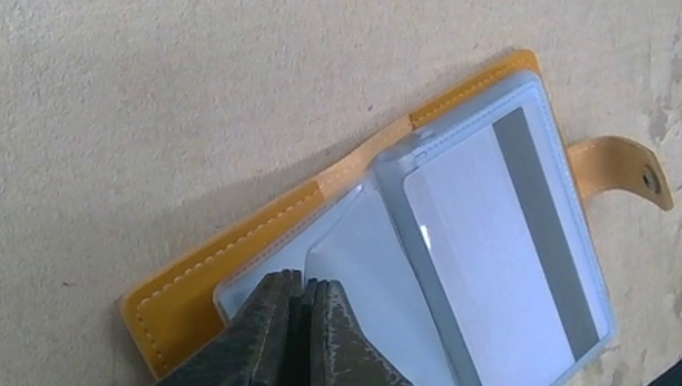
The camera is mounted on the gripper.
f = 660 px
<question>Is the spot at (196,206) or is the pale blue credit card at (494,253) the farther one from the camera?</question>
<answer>pale blue credit card at (494,253)</answer>
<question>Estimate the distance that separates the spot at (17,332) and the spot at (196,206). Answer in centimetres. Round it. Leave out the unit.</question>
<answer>5</answer>
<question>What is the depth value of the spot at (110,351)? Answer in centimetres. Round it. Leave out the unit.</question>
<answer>15</answer>
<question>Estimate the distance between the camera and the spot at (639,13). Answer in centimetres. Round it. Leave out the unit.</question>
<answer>27</answer>
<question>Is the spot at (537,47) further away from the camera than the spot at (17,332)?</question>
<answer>yep</answer>
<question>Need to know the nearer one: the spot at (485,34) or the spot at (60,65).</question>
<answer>spot at (60,65)</answer>
